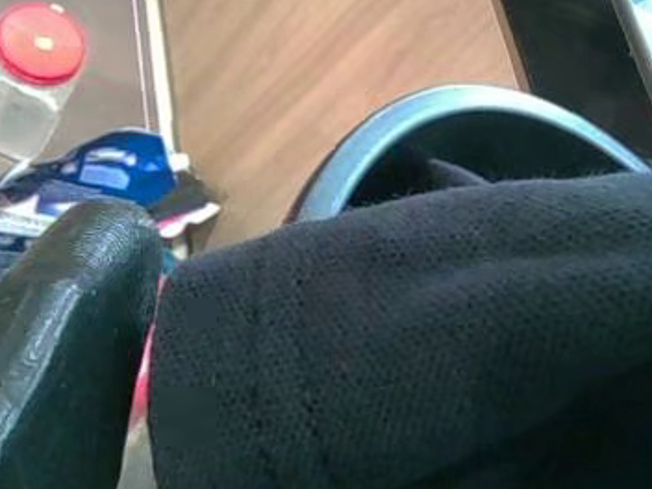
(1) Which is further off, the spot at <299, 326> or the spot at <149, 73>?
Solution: spot at <149, 73>
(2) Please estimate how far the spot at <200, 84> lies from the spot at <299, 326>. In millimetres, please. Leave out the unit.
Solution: 969
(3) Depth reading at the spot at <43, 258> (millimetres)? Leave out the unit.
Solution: 79
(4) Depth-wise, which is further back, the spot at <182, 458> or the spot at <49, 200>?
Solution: spot at <49, 200>
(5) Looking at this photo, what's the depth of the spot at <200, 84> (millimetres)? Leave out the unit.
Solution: 1000
